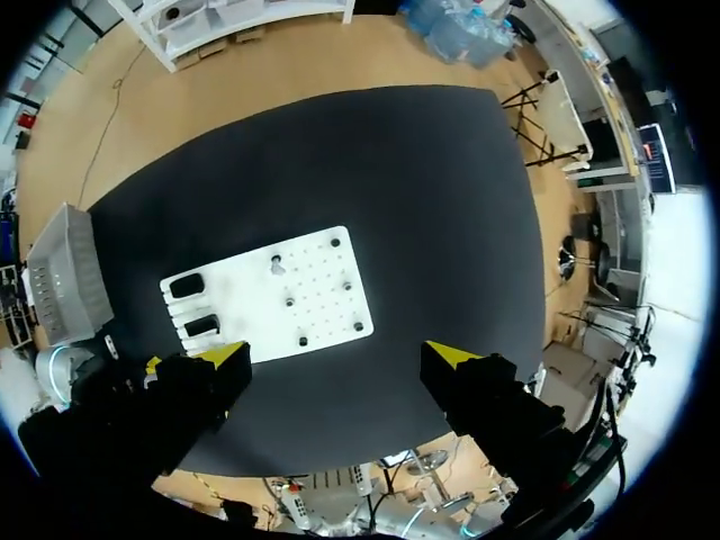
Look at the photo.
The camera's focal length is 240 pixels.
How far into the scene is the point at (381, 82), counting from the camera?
0.991 m
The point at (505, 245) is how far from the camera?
0.352 m
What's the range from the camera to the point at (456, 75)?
1.029 m
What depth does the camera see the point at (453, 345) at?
0.358 m
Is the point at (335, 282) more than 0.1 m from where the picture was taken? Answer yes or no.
yes
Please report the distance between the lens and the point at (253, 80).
0.917 m
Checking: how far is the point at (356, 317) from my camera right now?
0.324 m
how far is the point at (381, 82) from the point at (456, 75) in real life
0.550 m
